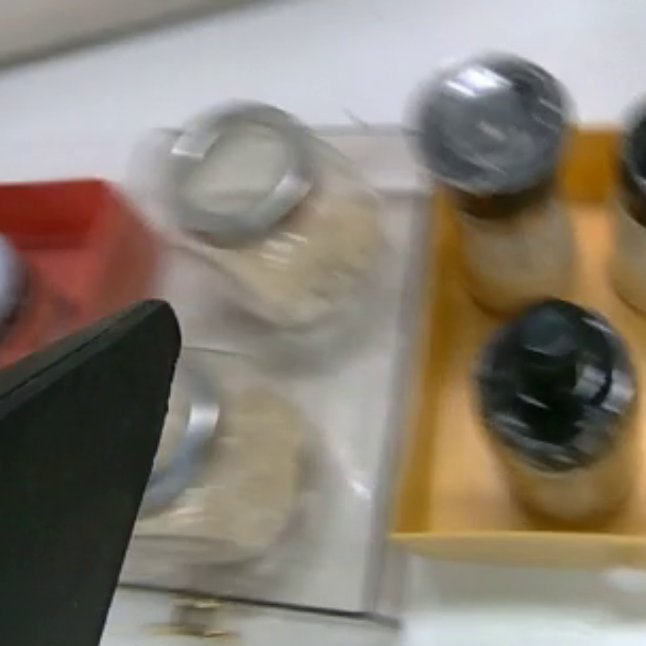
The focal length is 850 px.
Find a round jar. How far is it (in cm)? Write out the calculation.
Pixel: (557, 391)
Edge pixels: (490, 435), (639, 390)
Size in pixels = sqrt((639 - 490)^2 + (435 - 390)^2) = 156 px
True size: about 5.4 cm
Depth = focal length * true size / size in pixels = 850 * 5.4 / 156 = 29.4 cm
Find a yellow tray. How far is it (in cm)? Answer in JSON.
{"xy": [457, 512], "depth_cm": 37.8}
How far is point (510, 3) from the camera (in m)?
0.530
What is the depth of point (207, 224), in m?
0.357
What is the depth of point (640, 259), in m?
0.363
